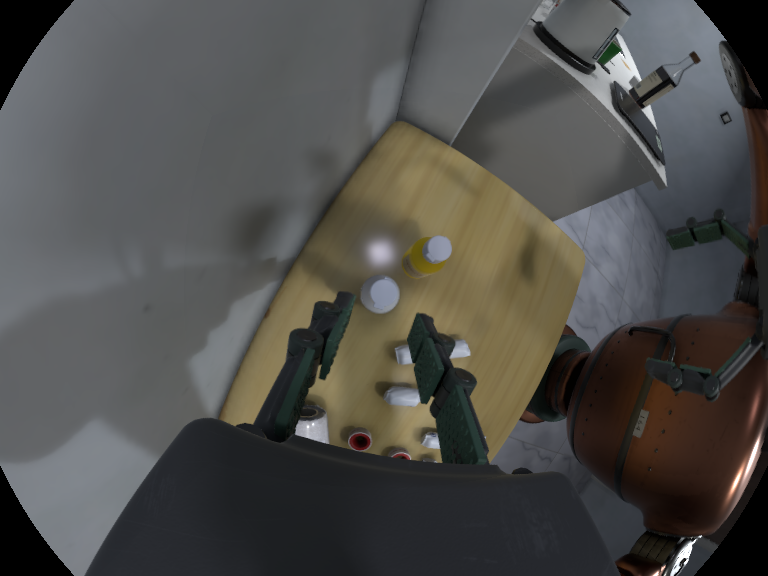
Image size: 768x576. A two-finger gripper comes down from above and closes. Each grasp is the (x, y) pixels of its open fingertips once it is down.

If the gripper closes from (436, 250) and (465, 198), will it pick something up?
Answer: No

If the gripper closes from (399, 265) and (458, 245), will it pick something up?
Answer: Yes

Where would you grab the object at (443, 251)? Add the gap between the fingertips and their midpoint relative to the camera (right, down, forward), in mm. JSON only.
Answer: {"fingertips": [[413, 235], [441, 277]], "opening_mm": 55, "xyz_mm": [48, -35, 274]}

